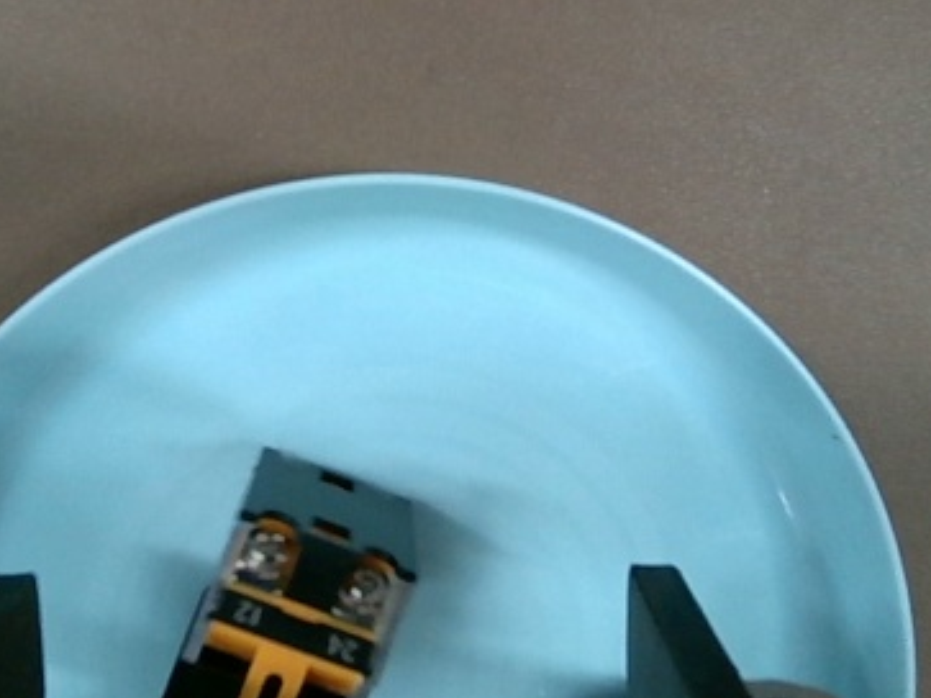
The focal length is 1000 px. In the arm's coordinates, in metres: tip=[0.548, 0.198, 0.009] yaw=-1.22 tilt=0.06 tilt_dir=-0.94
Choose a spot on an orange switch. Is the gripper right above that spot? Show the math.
Orange switch: pixel (291, 655)
Where the gripper would land: (340, 589)
Gap right in the image ~ -0.008 m
Gap up in the image ~ -0.004 m
Image right, in the arm's axes = (cos(yaw), sin(yaw)) = (cos(-1.22), sin(-1.22)) = (0.344, -0.939)
Image up, in the arm's axes = (-sin(yaw), cos(yaw)) = (0.939, 0.344)
Move = gap right * image right + gap up * image up = -0.008 * (0.344, -0.939) + (-0.004) * (0.939, 0.344) = (-0.007, 0.006) m
Target = tip + move = (0.548, 0.198) + (-0.007, 0.006) = (0.541, 0.204) m
Length of the move = sqrt((-0.007)**2 + 0.006**2) = 0.009 m
Lined up (within 0.02 m)? 0.009 < 0.02, so yes
